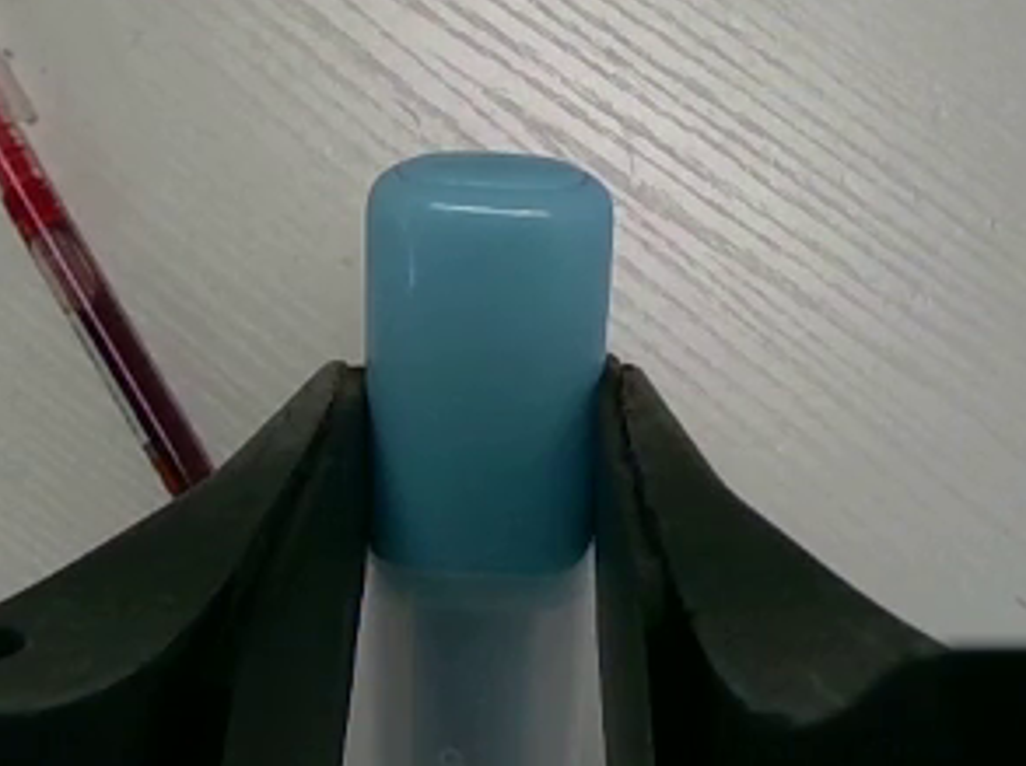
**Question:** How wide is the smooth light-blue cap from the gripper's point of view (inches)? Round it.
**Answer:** 1in

